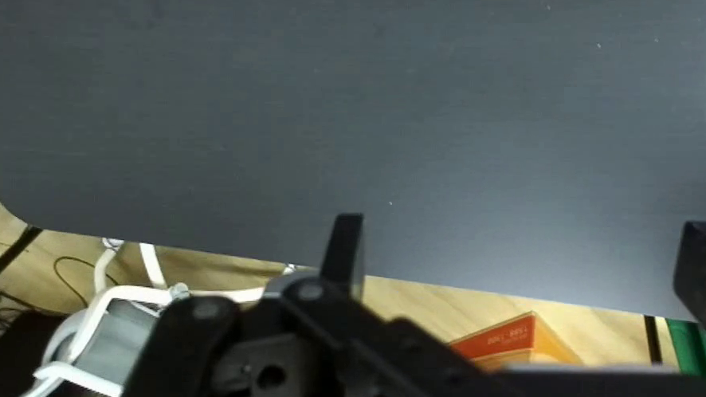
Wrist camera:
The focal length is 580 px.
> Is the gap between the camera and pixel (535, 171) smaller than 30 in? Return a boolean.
true
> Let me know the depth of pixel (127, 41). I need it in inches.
24.2 in
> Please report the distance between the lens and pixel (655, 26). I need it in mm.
456 mm
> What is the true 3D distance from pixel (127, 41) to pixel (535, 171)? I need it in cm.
43.5 cm
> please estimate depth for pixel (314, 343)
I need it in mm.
109 mm
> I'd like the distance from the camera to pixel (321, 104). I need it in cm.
60.0 cm
